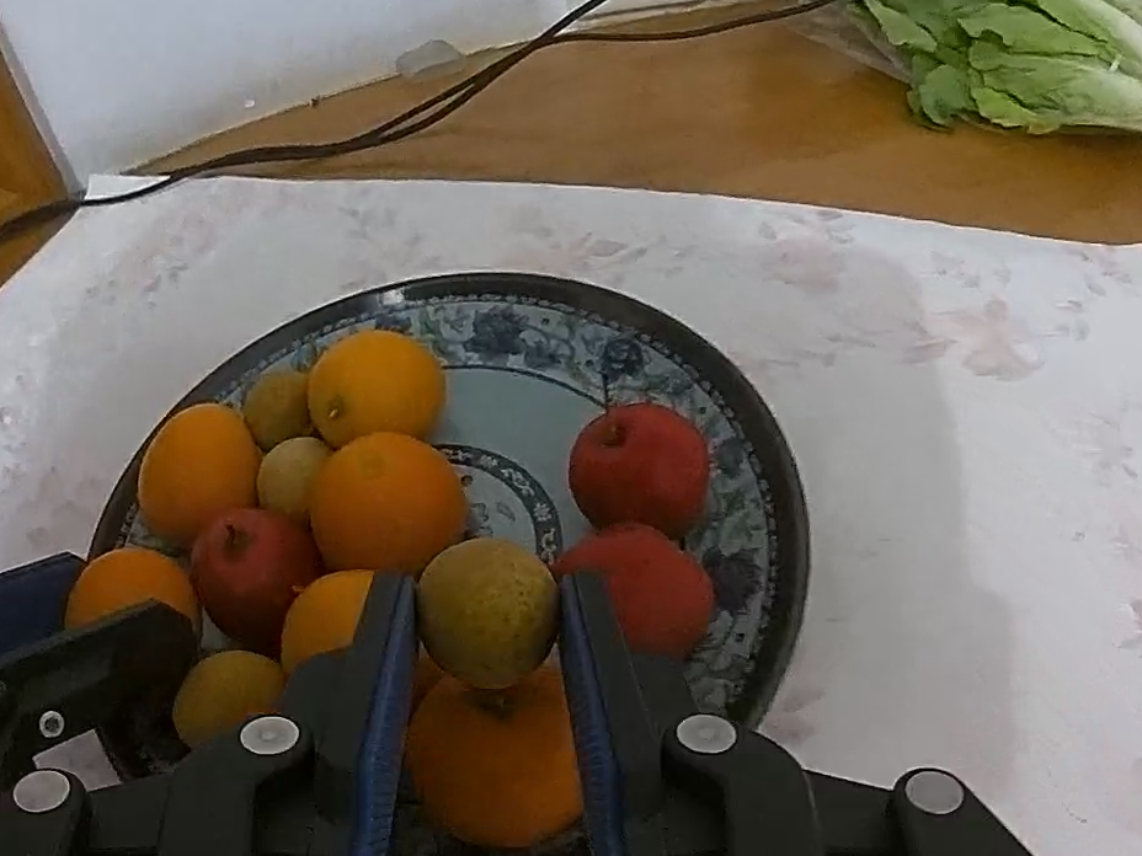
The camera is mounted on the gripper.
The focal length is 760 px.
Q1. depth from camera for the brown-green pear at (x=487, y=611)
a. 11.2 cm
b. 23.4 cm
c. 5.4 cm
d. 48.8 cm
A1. a.

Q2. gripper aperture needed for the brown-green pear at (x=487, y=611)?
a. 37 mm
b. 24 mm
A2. b.

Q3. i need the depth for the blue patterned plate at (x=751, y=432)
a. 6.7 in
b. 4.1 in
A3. a.

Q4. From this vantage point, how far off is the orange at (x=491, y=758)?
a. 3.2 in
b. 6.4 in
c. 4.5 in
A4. c.

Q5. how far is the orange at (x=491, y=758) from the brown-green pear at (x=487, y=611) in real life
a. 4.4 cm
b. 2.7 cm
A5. b.

